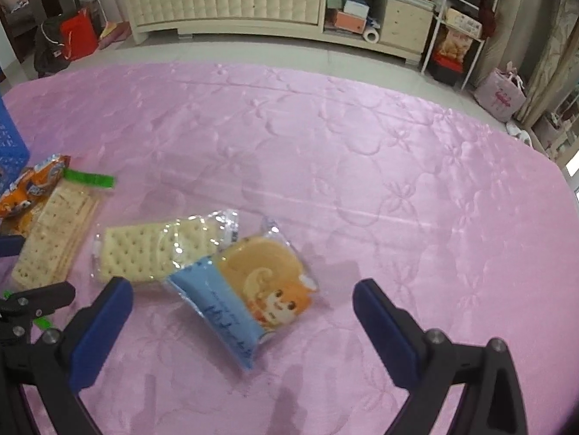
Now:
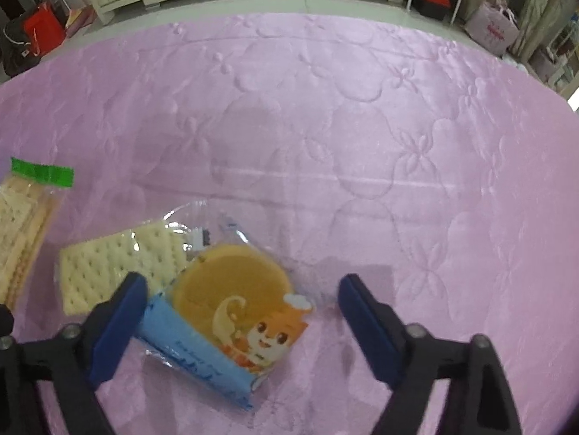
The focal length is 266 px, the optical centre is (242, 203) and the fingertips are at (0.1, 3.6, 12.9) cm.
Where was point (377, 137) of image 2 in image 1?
[371, 182]
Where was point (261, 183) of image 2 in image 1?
[279, 204]
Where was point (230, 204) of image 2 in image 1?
[254, 216]
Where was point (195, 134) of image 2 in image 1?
[231, 160]
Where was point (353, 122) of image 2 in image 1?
[354, 169]
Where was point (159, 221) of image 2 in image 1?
[199, 218]
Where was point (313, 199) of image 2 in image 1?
[316, 221]
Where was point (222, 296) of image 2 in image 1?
[256, 266]
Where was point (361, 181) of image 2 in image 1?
[354, 213]
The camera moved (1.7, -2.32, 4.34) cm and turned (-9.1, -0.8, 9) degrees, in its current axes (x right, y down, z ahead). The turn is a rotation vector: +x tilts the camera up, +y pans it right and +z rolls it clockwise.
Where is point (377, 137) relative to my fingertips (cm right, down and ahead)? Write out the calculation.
Same point in image 1: (371, 182)
Lens distortion: too large to triangulate
Depth ≈ 15.0 cm
Right of the camera ≈ 8.6 cm
Down from the camera ≈ -4.2 cm
Offset = (right, down, depth) - fingertips = (8.6, -4.2, 15.0) - (0.1, 3.6, 12.9) = (8.5, -7.8, 2.1) cm
If I closed now, would that point be between the fingertips? no
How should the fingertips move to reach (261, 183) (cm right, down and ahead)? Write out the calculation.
Same point in image 1: (279, 204)
Lens distortion: small
Without the rotation = (279, 204) rotated by (9.1, 0.8, -9) degrees = (280, 155)
Parallax in y = 155 - 183 = -28 px
Pixels from centre = 155 - 203 = -48 px
Depth = (focal length × move down - pixels from centre × move ahead) / parallax = (266 × (-2.32) - (-48) × 4.34) / (-28) = (-617.12 - (-208.32)) / (-28) = -408.8 / (-28) = 14.6 cm
Right of the camera = (x - centre x) × depth / focal length = (261 - 242) × 14.6 / 266 = 1.0 cm
Down from the camera = (y - centre y) × depth / focal length = (183 - 203) × 14.6 / 266 = -1.1 cm
Offset = (right, down, depth) - fingertips = (1.0, -1.1, 14.6) - (0.1, 3.6, 12.9) = (0.9, -4.7, 1.7) cm
If I closed now, would that point be between the fingertips? no
